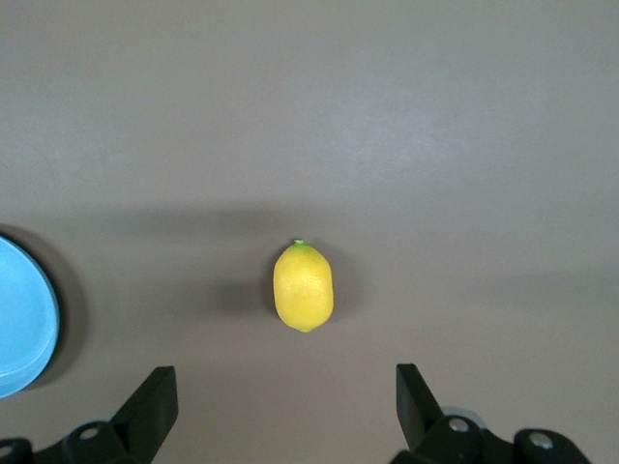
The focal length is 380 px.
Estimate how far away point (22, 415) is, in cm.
43.7
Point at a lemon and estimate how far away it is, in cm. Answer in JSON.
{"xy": [302, 275], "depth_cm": 34.6}
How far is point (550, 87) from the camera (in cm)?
36.7
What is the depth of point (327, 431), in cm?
43.3
